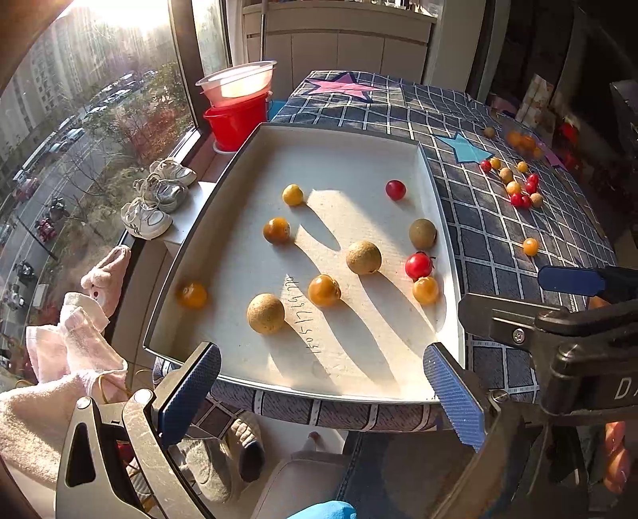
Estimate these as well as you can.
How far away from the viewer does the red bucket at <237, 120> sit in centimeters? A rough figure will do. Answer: Approximately 95 cm.
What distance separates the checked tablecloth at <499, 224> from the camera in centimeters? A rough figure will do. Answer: Approximately 24 cm.
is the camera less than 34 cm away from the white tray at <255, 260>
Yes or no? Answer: Yes.
